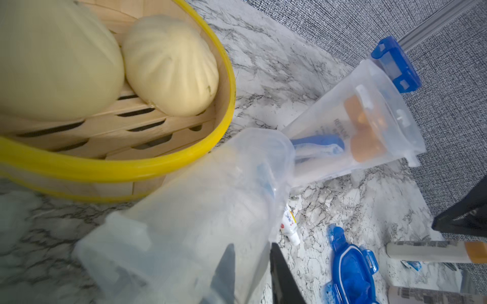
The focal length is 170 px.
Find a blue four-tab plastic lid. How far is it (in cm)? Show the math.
Position in the image: (388, 53)
Edge pixels: (379, 42), (412, 90)
Size in pixels = sqrt((412 - 379)**2 + (90 - 42)**2) = 58 px
True size ~ 8.3 cm
Distance from the camera = focal length * true size / size in pixels = 170 * 8.3 / 58 = 24.3 cm
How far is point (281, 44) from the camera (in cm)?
36.6
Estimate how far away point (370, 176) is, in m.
0.382
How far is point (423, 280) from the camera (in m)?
0.356
